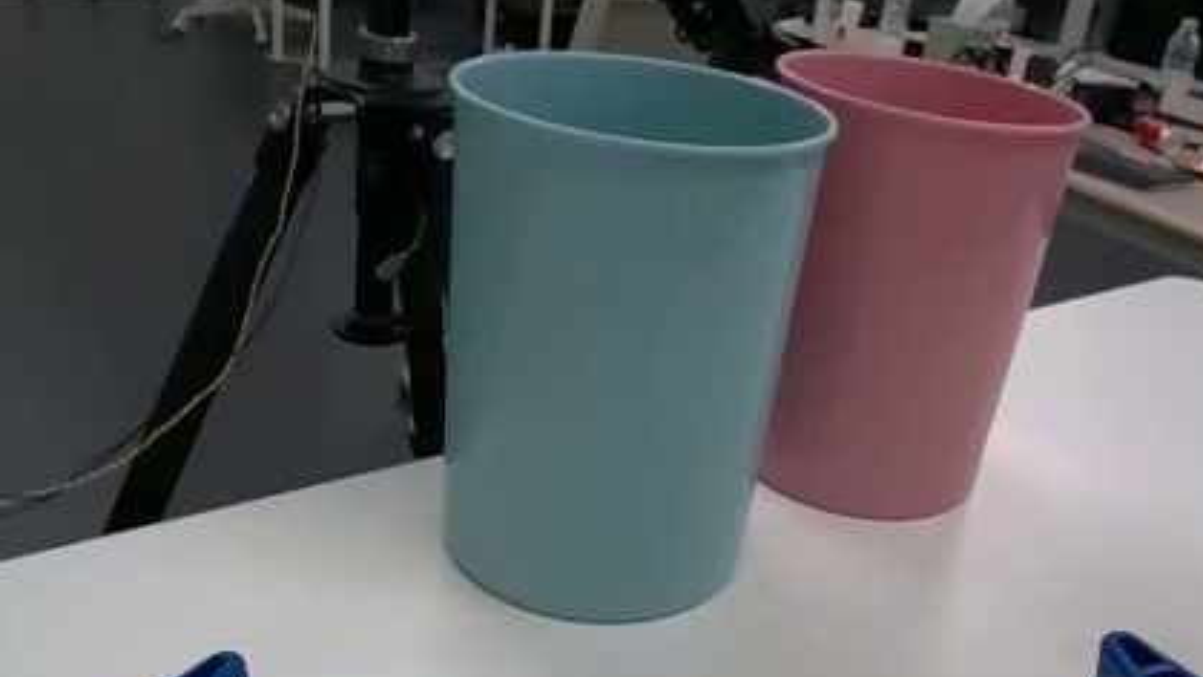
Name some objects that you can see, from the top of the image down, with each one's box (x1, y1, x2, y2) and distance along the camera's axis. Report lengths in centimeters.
1. plastic bottle: [1163, 17, 1200, 95]; 246.0 cm
2. light blue trash bin: [445, 52, 835, 622]; 42.0 cm
3. pink trash bin: [761, 52, 1088, 519]; 52.9 cm
4. black keyboard: [1074, 141, 1194, 189]; 186.8 cm

